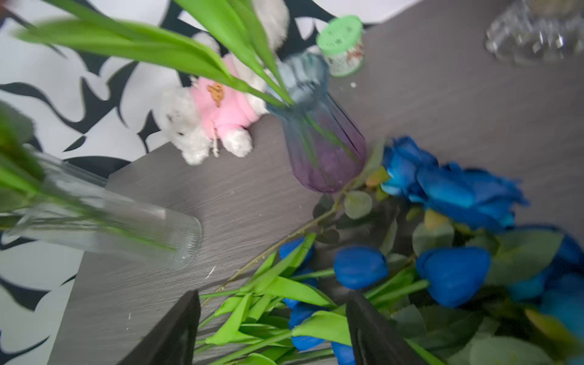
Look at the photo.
estimated depth of the dark-blue tulip seen at (455, 269) (mm)	138
distance the dark-blue bloom seen at (475, 196) to the dark-blue tulip seen at (455, 269) (mm)	50
true width of the dark-blue bloom seen at (475, 196) (mm)	41
